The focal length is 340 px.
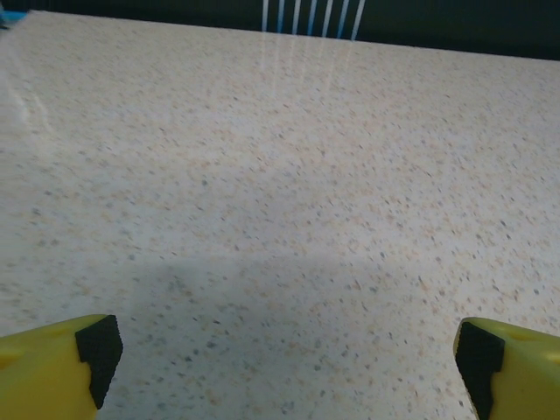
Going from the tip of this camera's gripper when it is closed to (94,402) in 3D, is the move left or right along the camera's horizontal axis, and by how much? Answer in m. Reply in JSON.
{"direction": "left", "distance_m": 0.047}

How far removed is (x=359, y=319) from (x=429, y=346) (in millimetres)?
38

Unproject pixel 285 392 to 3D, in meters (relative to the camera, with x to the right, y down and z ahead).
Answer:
(0.003, 0.085, 0.158)

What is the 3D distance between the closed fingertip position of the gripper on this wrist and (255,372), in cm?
8.3

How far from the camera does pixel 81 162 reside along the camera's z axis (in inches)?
9.37

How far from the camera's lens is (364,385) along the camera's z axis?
0.163 meters

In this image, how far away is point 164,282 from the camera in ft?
0.612

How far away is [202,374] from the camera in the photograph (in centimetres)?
15.9

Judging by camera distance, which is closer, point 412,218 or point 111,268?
point 111,268

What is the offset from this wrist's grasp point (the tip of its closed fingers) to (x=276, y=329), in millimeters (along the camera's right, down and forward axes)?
(-3, 28, 83)

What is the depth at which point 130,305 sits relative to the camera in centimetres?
17.7

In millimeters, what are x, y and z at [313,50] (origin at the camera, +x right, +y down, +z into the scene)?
(38, -177, 378)

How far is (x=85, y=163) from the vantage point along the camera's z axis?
238 millimetres

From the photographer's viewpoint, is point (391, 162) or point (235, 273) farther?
point (391, 162)

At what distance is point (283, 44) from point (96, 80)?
0.198m

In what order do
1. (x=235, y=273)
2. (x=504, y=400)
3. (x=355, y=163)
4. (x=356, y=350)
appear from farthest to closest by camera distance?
(x=355, y=163) → (x=235, y=273) → (x=356, y=350) → (x=504, y=400)

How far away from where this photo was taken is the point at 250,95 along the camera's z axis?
1.013 ft

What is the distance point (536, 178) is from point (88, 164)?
1.132 feet

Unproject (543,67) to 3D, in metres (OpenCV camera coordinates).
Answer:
(0.319, -0.171, 0.407)

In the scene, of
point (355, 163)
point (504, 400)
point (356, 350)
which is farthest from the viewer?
point (355, 163)

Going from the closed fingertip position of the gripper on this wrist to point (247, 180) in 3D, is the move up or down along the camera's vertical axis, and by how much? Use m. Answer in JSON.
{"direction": "up", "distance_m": 0.055}

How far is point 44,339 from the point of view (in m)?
0.075

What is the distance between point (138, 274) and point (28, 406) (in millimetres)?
129

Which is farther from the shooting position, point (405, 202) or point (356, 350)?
point (405, 202)

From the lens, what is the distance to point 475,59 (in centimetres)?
40.3

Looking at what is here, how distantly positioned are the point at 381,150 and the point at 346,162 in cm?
3.6

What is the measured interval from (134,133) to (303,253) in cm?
16.2
